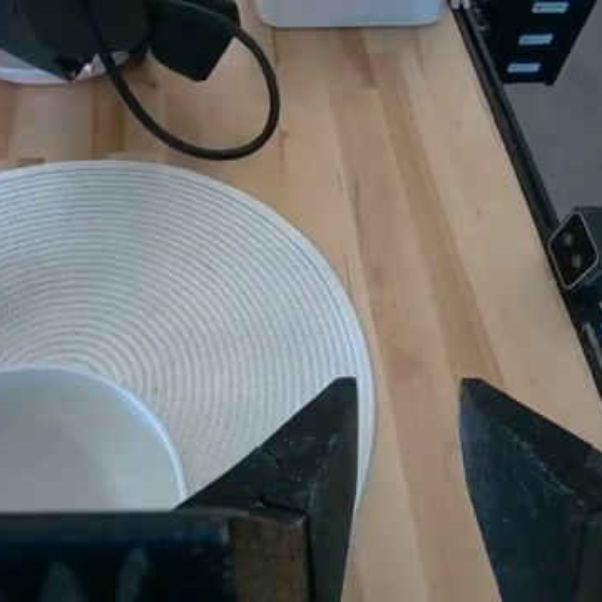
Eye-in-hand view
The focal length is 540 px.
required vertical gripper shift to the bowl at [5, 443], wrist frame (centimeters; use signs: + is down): 12
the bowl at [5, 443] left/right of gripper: left
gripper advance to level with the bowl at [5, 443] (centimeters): 16
